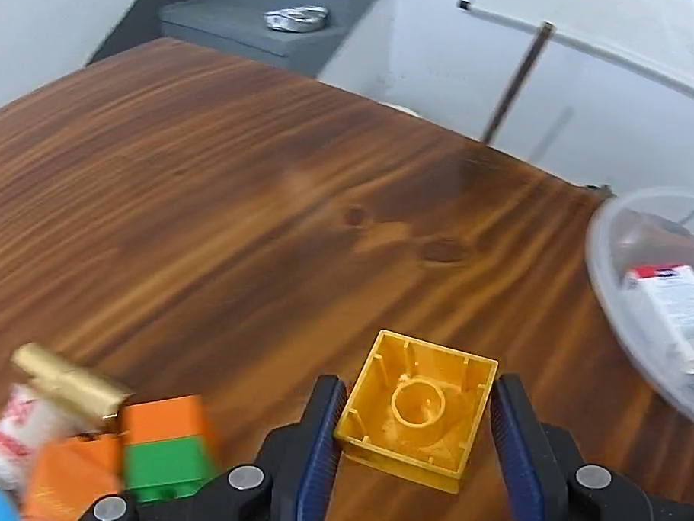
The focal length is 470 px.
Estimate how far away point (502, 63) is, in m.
1.222
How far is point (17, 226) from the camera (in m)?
0.279
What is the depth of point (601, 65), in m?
1.039
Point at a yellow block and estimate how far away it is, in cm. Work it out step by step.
Position in the image: (411, 417)
Opposite edges: (353, 387), (476, 428)
Apparent size = √((476 − 353)² + (428 − 387)²) = 130 px
Actual size ≈ 3.1 cm
Depth = focal length × actual size / apparent size = 470 × 3.1 / 130 = 11.2 cm
